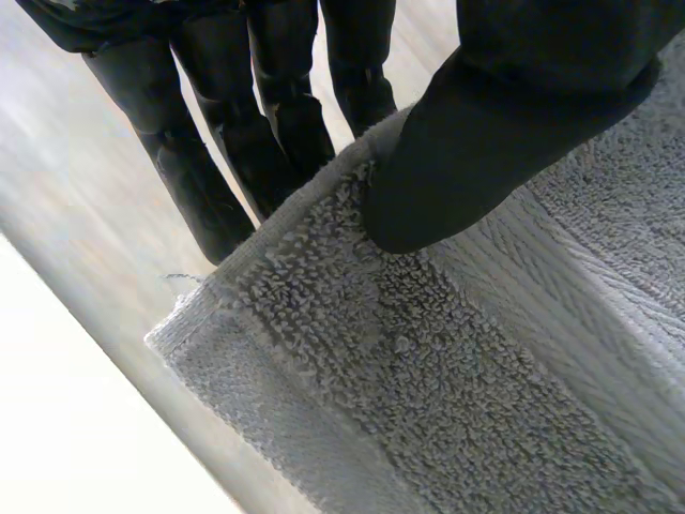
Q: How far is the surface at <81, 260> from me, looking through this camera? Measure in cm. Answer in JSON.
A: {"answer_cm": 53.4}
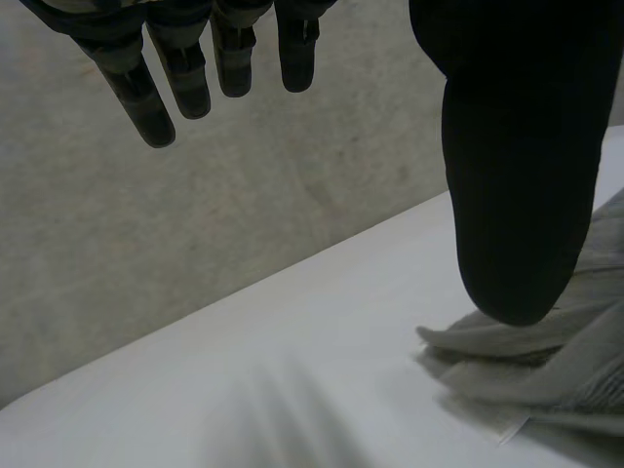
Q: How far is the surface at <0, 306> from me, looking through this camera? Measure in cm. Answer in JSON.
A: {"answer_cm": 55.3}
